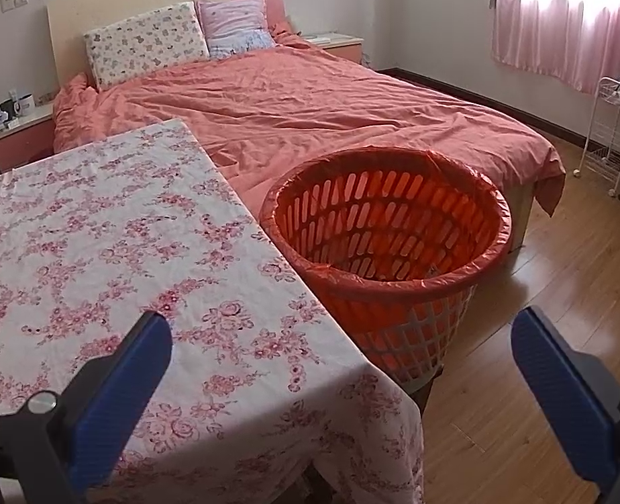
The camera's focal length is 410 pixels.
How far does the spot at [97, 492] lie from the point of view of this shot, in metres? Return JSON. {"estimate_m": 0.215}
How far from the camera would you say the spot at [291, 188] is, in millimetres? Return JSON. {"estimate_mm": 505}
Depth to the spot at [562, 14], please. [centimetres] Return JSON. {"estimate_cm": 178.2}
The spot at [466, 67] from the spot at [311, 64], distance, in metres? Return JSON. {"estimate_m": 1.414}
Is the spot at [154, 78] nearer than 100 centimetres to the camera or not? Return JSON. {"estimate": false}
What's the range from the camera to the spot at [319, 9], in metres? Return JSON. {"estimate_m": 2.604}
